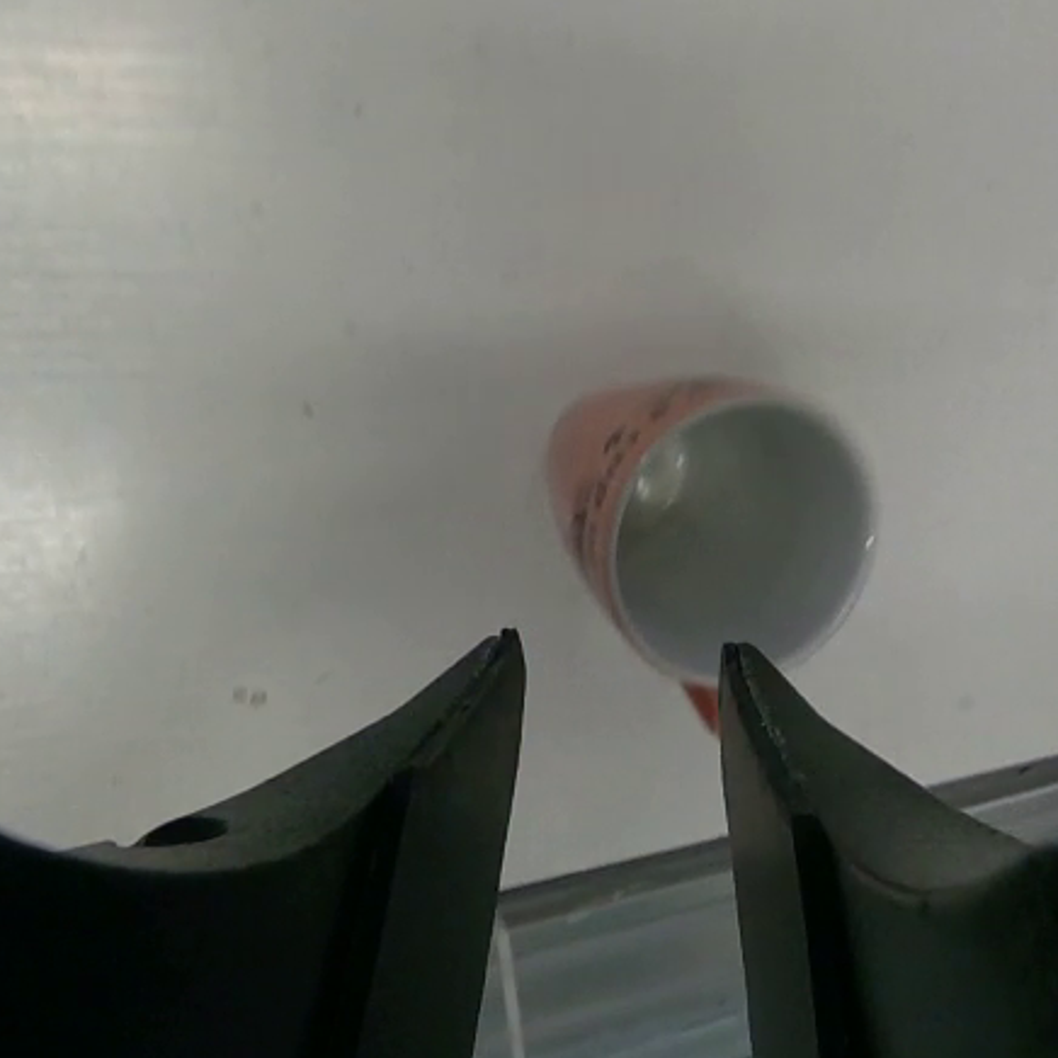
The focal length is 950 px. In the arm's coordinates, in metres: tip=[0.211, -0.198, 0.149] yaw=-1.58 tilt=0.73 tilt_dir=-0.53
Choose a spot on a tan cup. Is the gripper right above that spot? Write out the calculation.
Tan cup: pixel (712, 498)
Where the gripper would land: (441, 491)
Gap right in the picture ~ 0.076 m
Gap up in the picture ~ -0.003 m
Picture right, in the arm's axes = (cos(yaw), sin(yaw)) = (cos(-1.58), sin(-1.58)) = (-0.009, -1.000)
Picture up, in the arm's axes = (-sin(yaw), cos(yaw)) = (1.000, -0.009)
Move = gap right * picture right + gap up * picture up = 0.076 * (-0.009, -1.000) + (-0.003) * (1.000, -0.009) = (-0.004, -0.076) m
Goal = tip + move = (0.211, -0.198) + (-0.004, -0.076) = (0.207, -0.274) m
Length of the move = sqrt((-0.004)**2 + (-0.076)**2) = 0.076 m
Lined up (within 0.02 m)? 0.076 >= 0.02, so no
